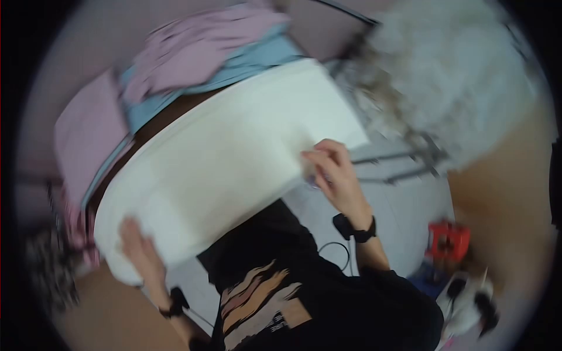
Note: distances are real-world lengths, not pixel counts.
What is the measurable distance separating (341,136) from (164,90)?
0.432 m

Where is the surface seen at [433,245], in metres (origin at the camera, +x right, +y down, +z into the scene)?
(1.644, 0.715, 1.492)

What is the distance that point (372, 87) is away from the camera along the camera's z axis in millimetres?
1050

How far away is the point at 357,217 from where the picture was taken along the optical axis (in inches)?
12.52

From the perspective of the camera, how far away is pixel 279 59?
1.149 ft

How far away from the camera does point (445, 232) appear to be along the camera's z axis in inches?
58.20

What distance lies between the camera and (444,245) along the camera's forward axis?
148.2 centimetres

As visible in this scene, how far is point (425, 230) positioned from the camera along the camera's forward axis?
145.5 cm

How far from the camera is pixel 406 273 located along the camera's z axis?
1489 mm

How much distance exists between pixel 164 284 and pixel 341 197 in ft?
1.408

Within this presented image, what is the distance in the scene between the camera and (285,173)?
0.397 m

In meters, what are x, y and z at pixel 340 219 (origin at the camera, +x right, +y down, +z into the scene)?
(0.110, 0.079, 0.377)

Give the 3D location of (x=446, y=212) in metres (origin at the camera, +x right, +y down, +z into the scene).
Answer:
(1.824, 0.335, 1.482)

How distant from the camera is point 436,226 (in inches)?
57.49

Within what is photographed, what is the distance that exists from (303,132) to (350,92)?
105.0cm
